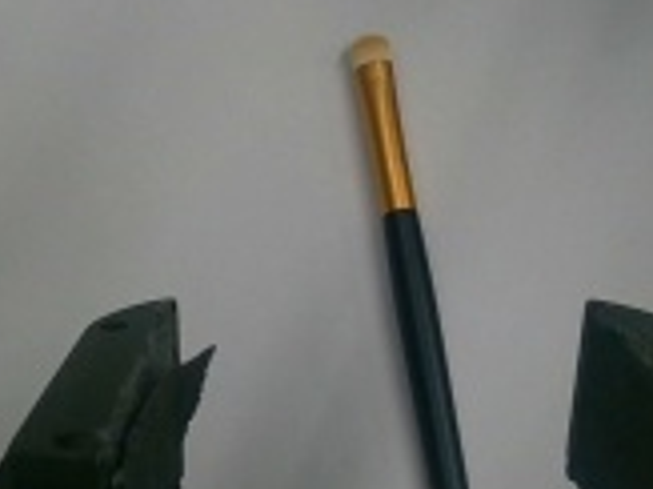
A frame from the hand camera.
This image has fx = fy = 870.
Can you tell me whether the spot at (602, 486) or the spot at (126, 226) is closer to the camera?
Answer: The spot at (602, 486), it seems.
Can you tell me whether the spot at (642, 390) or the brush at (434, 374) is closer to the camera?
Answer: The spot at (642, 390), it seems.
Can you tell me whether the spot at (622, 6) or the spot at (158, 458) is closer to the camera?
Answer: The spot at (158, 458), it seems.
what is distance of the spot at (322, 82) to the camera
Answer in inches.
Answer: Approximately 7.9in.
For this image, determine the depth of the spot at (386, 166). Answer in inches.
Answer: About 7.4in from the camera.
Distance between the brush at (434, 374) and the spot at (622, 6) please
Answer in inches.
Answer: They're about 4.4in apart.
